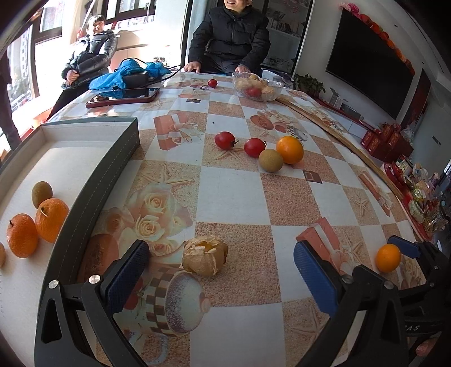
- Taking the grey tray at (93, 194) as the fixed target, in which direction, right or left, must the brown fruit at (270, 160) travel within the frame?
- Left.
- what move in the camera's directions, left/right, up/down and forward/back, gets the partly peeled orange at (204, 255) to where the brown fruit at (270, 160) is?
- Right: 6.1 cm, up: 6.9 cm, forward: 8.1 cm.
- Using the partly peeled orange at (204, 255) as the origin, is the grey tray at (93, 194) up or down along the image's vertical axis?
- Up.
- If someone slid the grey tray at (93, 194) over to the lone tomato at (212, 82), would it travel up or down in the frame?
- Up.
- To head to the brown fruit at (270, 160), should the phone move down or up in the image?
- Down.
